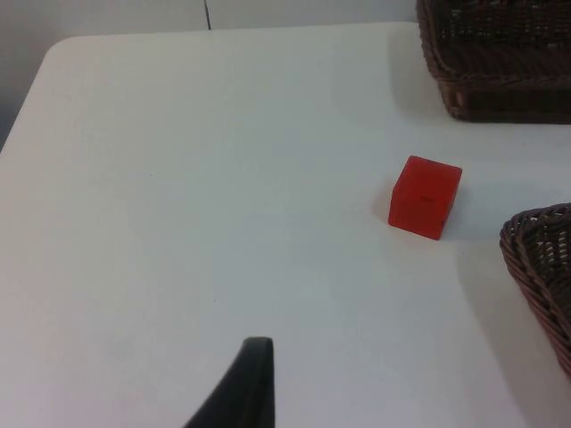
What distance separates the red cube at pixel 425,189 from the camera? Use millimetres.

The distance between the lens and the red cube at pixel 425,189 is 475 mm.

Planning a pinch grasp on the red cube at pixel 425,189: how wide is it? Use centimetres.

Width-wise, the red cube at pixel 425,189 comes in at 5.1 cm.

